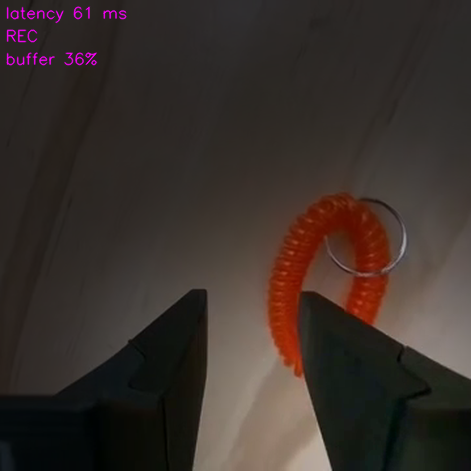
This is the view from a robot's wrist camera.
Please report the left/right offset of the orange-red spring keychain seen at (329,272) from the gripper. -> 2.5 centimeters right.
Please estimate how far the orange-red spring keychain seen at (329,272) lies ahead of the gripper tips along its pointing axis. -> 2.9 centimeters.
